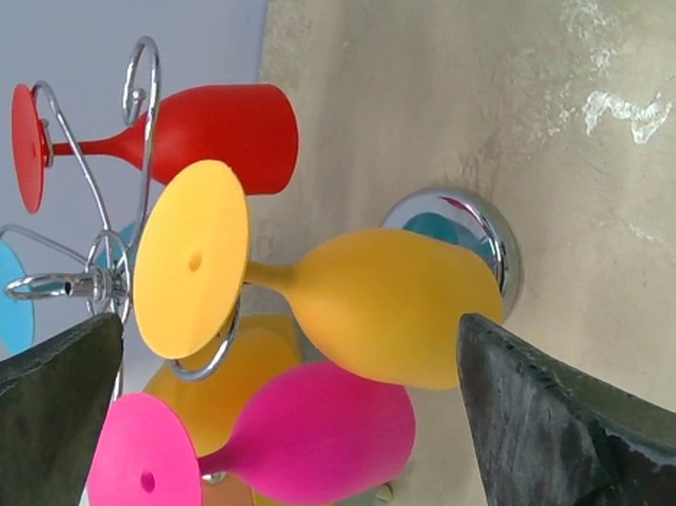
Say the depth of point (x=288, y=214). Report lengths in inches. Round it.
Answer: 26 inches
Compared with point (x=314, y=217), is point (x=607, y=440) farther from the camera?
Answer: no
depth from camera for point (x=141, y=71)
Report lengths in inches. Round it.
Answer: 25 inches
